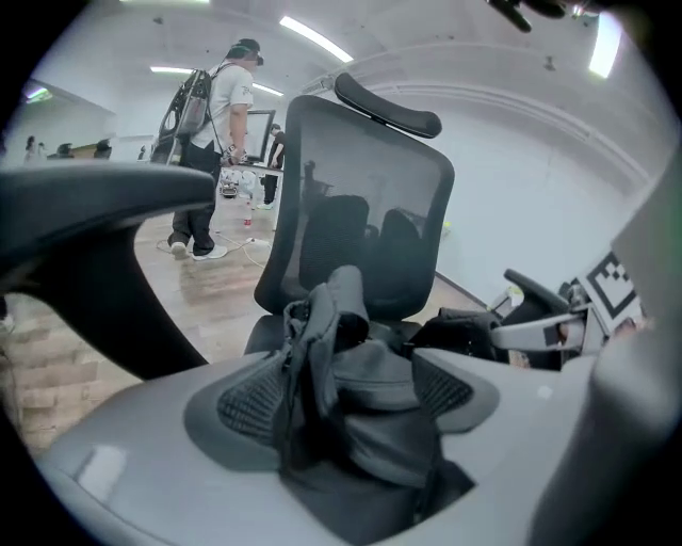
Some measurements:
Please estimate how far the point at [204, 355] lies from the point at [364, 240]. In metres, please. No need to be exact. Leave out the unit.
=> 0.8
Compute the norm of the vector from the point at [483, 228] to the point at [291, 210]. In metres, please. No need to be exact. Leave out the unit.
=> 2.6
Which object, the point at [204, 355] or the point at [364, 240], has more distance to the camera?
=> point at [204, 355]
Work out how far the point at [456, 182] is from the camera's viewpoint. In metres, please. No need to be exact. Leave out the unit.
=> 1.9
